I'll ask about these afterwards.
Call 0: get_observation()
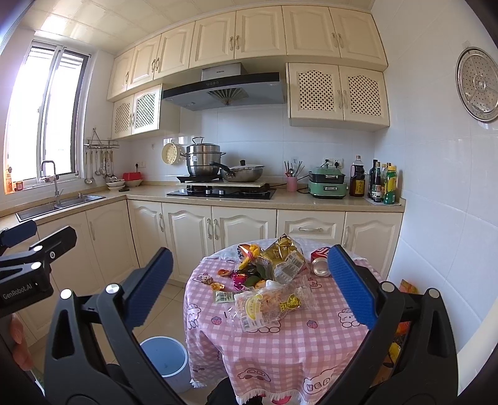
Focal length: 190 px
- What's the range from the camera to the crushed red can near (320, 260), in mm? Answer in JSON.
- {"answer_mm": 496}
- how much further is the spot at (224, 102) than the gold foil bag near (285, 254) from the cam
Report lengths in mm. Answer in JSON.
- {"answer_mm": 936}
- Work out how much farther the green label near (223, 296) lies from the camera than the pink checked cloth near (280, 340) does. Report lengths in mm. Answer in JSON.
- {"answer_mm": 135}
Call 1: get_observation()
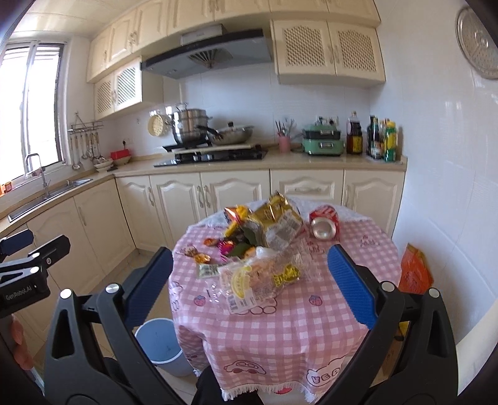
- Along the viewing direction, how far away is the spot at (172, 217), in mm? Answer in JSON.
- {"answer_mm": 1268}
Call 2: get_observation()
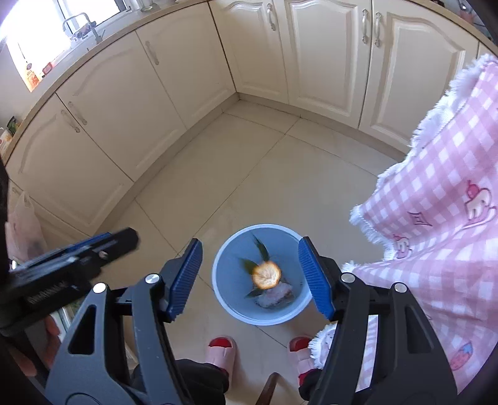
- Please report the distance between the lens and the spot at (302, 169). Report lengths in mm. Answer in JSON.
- {"answer_mm": 843}
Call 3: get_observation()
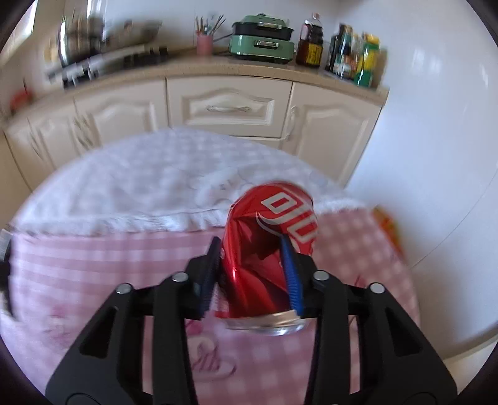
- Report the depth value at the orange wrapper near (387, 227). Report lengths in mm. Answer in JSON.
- {"answer_mm": 617}
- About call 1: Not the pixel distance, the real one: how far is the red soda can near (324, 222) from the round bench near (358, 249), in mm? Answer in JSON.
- {"answer_mm": 110}
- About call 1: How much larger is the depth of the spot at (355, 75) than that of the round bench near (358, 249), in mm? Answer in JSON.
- {"answer_mm": 557}
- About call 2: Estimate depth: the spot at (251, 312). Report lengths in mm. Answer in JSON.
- {"answer_mm": 438}
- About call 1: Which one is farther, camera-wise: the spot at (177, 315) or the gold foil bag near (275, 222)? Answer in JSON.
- {"answer": "gold foil bag near (275, 222)"}
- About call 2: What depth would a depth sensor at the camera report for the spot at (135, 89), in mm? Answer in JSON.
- {"answer_mm": 677}
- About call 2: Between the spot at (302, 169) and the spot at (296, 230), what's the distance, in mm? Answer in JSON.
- {"answer_mm": 293}
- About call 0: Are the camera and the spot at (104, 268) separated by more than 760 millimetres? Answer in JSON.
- {"answer": true}
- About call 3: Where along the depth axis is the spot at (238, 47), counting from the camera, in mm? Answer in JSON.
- {"answer_mm": 565}
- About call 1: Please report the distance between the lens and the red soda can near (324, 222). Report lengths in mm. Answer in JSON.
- {"answer_mm": 437}
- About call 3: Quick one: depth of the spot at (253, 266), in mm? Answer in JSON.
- {"answer_mm": 101}
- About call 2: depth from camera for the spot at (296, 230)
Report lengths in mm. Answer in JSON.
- {"answer_mm": 704}
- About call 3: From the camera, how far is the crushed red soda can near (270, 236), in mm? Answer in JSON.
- {"answer_mm": 114}
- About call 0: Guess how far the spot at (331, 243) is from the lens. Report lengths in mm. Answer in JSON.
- {"answer_mm": 1056}
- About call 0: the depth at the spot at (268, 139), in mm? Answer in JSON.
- {"answer_mm": 1608}
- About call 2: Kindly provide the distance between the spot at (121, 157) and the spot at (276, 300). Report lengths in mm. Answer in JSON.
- {"answer_mm": 928}
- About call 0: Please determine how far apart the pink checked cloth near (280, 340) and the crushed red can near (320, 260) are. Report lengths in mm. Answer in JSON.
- {"answer_mm": 269}
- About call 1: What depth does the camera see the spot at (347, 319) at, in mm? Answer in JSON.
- {"answer_mm": 226}
